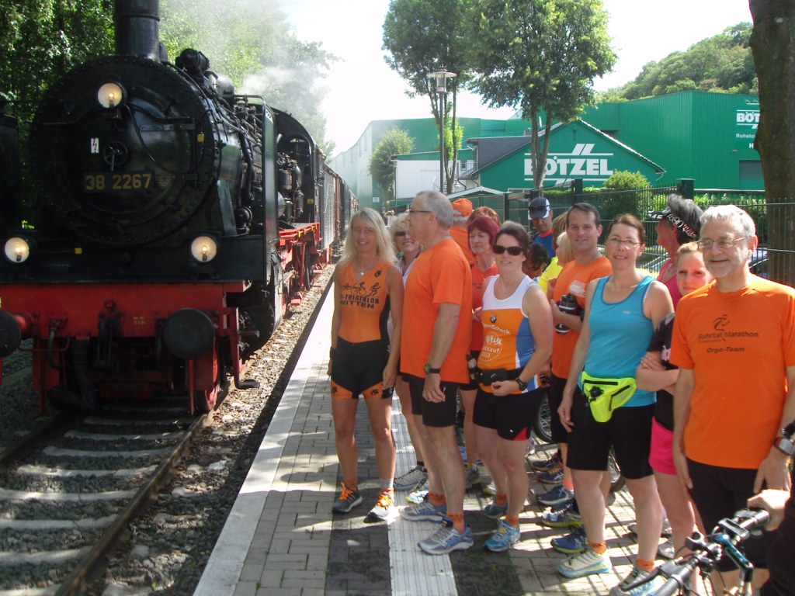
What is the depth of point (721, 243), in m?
2.925
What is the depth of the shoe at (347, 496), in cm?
489.1
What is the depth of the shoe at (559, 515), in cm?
463.2
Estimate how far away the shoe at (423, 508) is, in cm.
473.7
